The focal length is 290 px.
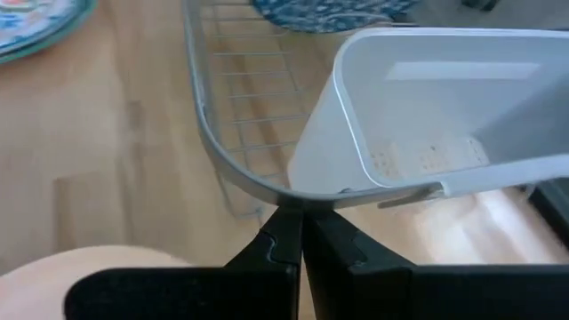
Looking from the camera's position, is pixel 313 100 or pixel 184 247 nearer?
pixel 184 247

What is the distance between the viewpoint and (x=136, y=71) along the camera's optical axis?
27.2 centimetres

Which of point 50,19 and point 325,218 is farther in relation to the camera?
point 50,19

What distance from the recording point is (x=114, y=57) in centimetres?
27.5

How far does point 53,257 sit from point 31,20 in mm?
218

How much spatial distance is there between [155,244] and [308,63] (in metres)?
0.240

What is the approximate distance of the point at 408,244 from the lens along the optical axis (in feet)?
0.788

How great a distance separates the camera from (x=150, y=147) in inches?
9.31

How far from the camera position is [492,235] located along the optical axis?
0.262 m

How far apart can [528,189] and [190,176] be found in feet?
1.086

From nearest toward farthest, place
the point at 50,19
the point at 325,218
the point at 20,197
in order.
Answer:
the point at 325,218 → the point at 20,197 → the point at 50,19

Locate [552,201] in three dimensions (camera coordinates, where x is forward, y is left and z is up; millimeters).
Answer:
(281, -265, -43)

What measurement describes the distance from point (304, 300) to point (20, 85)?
0.287m

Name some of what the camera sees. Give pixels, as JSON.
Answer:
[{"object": "clear tray", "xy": [418, 116]}]

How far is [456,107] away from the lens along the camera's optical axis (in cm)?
18.9

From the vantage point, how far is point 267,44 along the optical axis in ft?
1.078

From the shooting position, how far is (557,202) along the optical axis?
11.07 inches

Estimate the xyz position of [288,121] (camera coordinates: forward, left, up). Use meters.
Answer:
(0.278, -0.006, 0.035)
